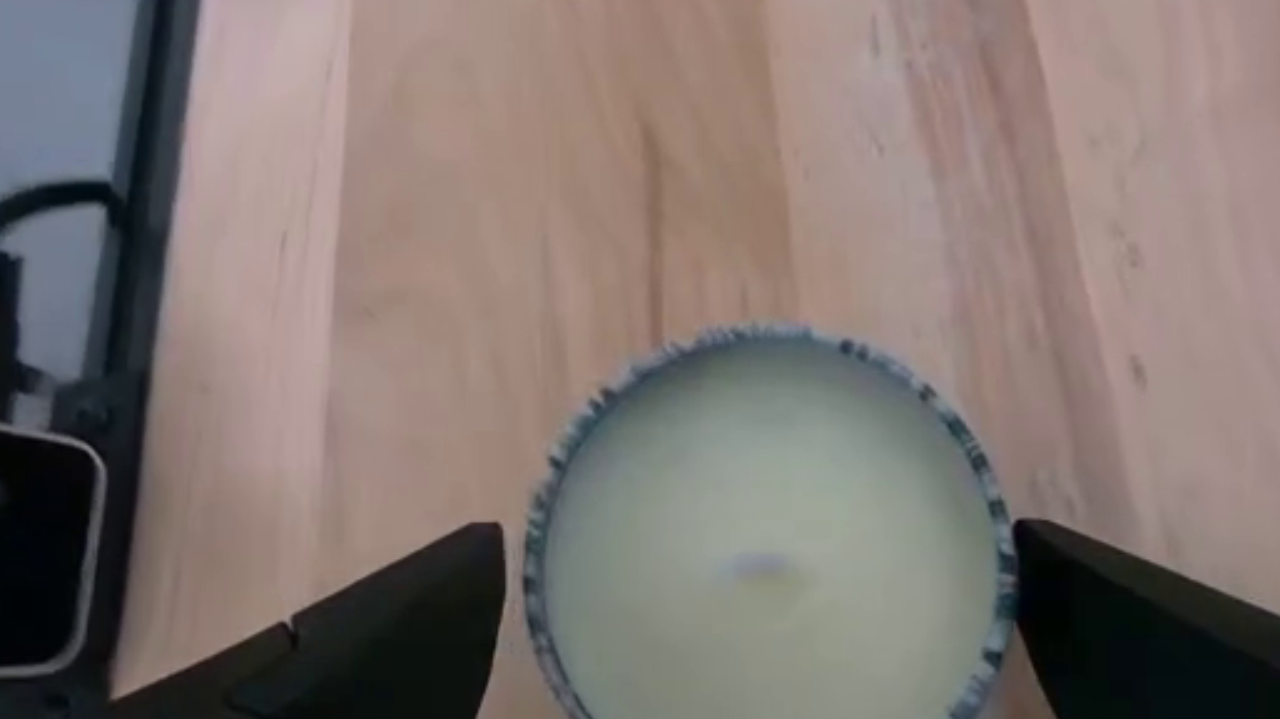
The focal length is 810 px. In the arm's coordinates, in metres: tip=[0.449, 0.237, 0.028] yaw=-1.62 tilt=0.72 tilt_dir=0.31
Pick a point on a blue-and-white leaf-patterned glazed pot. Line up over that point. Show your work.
Blue-and-white leaf-patterned glazed pot: pixel (763, 561)
Where the gripper would land: (753, 552)
Error right in the image ≈ 0.002 m
Error up in the image ≈ -0.001 m
Image right, in the arm's axes = (cos(yaw), sin(yaw)) = (cos(-1.62), sin(-1.62)) = (-0.049, -0.999)
Image up, in the arm's axes = (-sin(yaw), cos(yaw)) = (0.999, -0.049)
Move = error right × image right + error up × image up = 0.002 × (-0.049, -0.999) + (-0.001) × (0.999, -0.049) = (-0.001, -0.002) m
Target = tip + move = (0.449, 0.237) + (-0.001, -0.002) = (0.448, 0.235) m
Length of the move = √((-0.001)² + (-0.002)²) = 0.002 m
Lined up before moving (within 0.02 m)? 0.002 < 0.02, so yes
